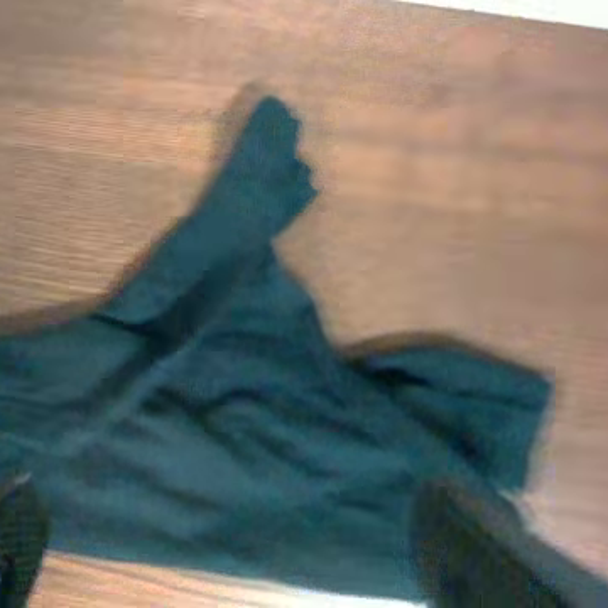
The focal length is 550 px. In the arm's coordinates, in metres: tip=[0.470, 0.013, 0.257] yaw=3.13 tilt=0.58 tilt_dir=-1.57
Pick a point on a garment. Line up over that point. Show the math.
Garment: at (181, 406)
Going straight down, the gripper lands at: (230, 418)
Gap right in the image ≈ -0.030 m
Gap up in the image ≈ 0.008 m
Image right, in the arm's axes = (cos(yaw), sin(yaw)) = (cos(3.13), sin(3.13)) = (-1.000, 0.012)
Image up, in the arm's axes = (-sin(yaw), cos(yaw)) = (-0.012, -1.000)
Move = gap right * image right + gap up * image up = -0.030 * (-1.000, 0.012) + 0.008 * (-0.012, -1.000) = (0.030, -0.008) m
New position = tip + move = (0.470, 0.013) + (0.030, -0.008) = (0.500, 0.005) m
Length of the move = sqrt(0.030^2 + (-0.008)^2) = 0.031 m
Lined up before the move (within 0.02 m)? 0.031 >= 0.02, so no
